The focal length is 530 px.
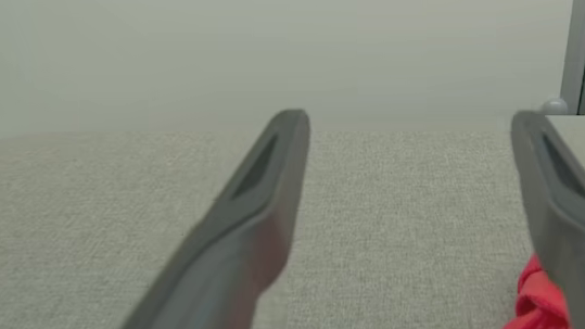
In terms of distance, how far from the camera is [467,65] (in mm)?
675

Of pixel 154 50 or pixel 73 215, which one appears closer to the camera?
pixel 73 215

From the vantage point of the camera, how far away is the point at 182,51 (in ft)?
2.444

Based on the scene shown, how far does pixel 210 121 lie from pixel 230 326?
2.408ft

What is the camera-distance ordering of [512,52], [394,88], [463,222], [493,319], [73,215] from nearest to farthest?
[493,319]
[463,222]
[73,215]
[512,52]
[394,88]

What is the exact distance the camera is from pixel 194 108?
790 mm

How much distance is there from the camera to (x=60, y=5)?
741 millimetres

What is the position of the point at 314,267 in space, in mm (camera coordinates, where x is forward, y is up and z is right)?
(292, -53, 13)

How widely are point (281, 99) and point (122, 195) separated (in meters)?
0.394

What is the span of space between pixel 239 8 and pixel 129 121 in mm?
242

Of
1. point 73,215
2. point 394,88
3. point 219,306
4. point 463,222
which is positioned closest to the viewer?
point 219,306

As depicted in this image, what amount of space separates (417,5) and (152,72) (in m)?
0.369

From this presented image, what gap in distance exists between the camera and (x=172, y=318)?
0.071m

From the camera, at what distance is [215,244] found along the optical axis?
0.258ft

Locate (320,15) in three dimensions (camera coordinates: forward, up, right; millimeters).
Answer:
(679, 190, 34)

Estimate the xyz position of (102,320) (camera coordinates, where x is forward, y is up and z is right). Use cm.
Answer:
(28.9, -7.2, -8.6)

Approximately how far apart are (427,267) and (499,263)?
0.125 ft

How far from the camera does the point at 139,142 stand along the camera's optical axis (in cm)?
46.5

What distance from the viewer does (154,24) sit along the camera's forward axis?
731 mm

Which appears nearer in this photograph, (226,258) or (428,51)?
(226,258)

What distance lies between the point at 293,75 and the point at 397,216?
1.469 ft

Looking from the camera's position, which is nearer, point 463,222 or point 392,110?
point 463,222

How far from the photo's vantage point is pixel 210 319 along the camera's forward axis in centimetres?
7.1
